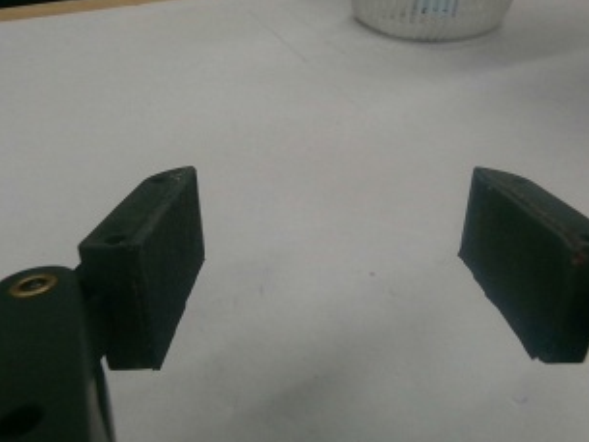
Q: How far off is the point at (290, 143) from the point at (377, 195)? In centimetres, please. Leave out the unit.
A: 5.5
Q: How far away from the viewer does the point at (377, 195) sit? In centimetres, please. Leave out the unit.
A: 18.8
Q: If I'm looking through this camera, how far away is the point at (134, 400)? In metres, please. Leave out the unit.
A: 0.126
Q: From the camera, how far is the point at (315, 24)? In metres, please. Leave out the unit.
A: 0.323
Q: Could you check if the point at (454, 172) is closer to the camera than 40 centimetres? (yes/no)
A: Yes.
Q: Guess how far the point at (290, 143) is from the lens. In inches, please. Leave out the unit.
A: 8.4
